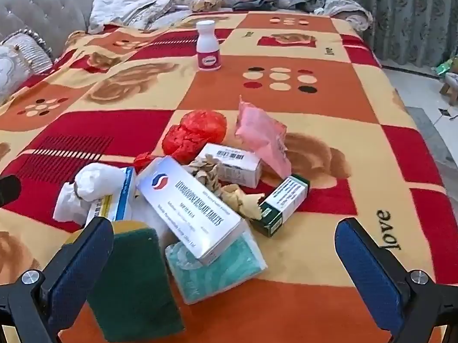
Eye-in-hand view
Operator: Dragging both straight at the camera, does the pink plastic packet at <260, 131> reach it before the white bottle at <207, 44>?
[A] yes
[B] no
Robot: A
Operator: If the camera's view of one object were obstructed by the other after lining them up, which would be doing the obstructing, the pink plastic packet at <260, 131> or the white bottle at <207, 44>?
[A] the white bottle
[B] the pink plastic packet
Robot: B
